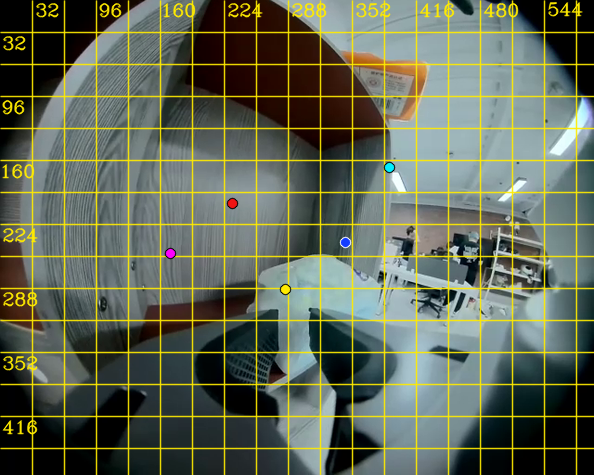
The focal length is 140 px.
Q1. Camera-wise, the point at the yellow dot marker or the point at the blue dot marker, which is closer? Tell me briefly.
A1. The point at the yellow dot marker.

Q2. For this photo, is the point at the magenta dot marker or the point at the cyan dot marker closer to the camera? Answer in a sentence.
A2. The nearer one is the point at the magenta dot marker.

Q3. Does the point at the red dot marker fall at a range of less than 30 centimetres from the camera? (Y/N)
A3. Y

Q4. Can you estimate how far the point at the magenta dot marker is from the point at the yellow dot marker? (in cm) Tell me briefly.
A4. Around 13 centimetres.

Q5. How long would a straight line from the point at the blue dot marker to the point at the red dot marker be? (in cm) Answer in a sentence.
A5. That's roughly 17 centimetres.

